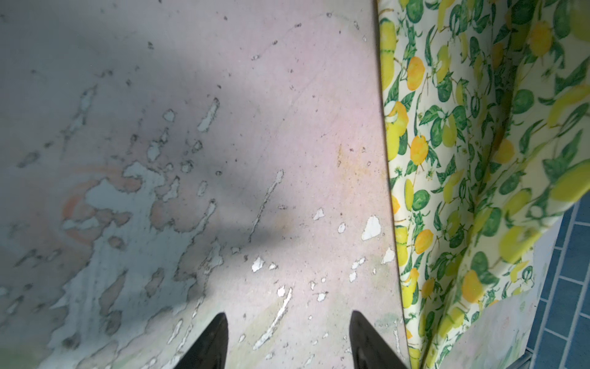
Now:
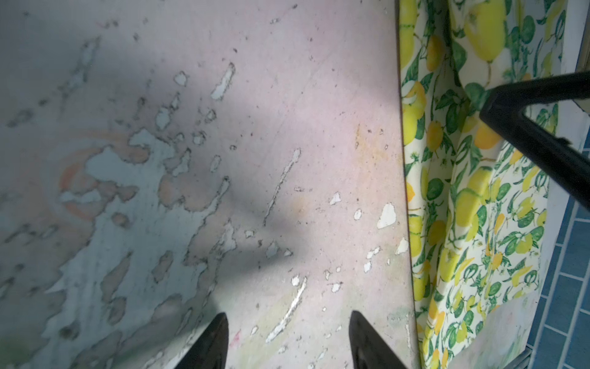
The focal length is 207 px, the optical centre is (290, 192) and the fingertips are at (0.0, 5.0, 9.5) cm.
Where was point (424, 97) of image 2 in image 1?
[406, 115]
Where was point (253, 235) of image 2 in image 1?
[239, 251]
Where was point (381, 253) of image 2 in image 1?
[366, 263]
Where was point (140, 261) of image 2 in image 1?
[134, 278]
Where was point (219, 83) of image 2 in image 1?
[204, 117]
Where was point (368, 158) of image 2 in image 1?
[351, 175]
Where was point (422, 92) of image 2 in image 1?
[403, 111]
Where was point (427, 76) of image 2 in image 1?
[409, 95]
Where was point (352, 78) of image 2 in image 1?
[333, 102]
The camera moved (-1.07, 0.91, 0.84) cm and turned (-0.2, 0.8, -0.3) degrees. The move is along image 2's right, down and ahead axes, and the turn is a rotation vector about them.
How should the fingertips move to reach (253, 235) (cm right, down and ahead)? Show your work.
Match in image 1: (239, 251)
Lens distortion: small
Corrected for the turn = (239, 251) rotated by (0.2, -0.8, 0.3) degrees = (236, 250)
Parallax in x = 236 − 253 = -17 px
Pixels from centre = 236 − 290 = -54 px
Depth = (focal length × move right − pixels from centre × move ahead) ÷ parallax = (207 × (-1.07) − (-54) × 0.84) ÷ (-17) = (-221.49 − (-45.36)) ÷ (-17) = -176.13 ÷ (-17) = 10.4 cm
Right of the camera ≈ -1.8 cm
Down from the camera ≈ 2.0 cm
Offset = (right, down, depth) − fingertips = (-1.8, 2.0, 10.4) − (0.0, 5.0, 9.5) = (-1.8, -3.0, 0.9) cm
Would closing now pinch that exact spot? no
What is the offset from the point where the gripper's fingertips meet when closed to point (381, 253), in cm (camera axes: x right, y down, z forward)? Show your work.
Match in image 1: (366, 263)
Lens distortion: small
Corrected for the turn = (366, 263) rotated by (0.2, -0.8, 0.3) degrees = (362, 262)
Parallax in x = 362 − 381 = -19 px
Pixels from centre = 362 − 290 = 72 px
Depth = (focal length × move right − pixels from centre × move ahead) ÷ parallax = (207 × (-1.07) − 72 × 0.84) ÷ (-19) = (-221.49 − 60.48) ÷ (-19) = -281.97 ÷ (-19) = 14.8 cm
Right of the camera ≈ 6.5 cm
Down from the camera ≈ 4.1 cm
Offset = (right, down, depth) − fingertips = (6.5, 4.1, 14.8) − (0.0, 5.0, 9.5) = (6.5, -0.9, 5.3) cm
Would closing now pinch that exact spot? no
